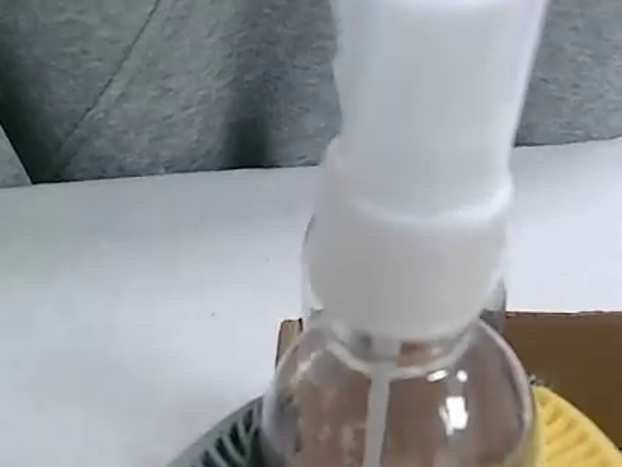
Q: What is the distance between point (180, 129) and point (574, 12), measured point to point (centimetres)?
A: Around 22.9 centimetres.
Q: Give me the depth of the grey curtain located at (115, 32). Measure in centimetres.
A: Around 35.7 centimetres.
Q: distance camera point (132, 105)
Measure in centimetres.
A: Around 38.2 centimetres.
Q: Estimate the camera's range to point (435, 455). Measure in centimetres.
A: Around 9.2 centimetres.
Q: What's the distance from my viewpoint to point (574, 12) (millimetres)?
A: Around 378 millimetres.
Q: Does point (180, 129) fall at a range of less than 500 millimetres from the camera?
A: Yes.
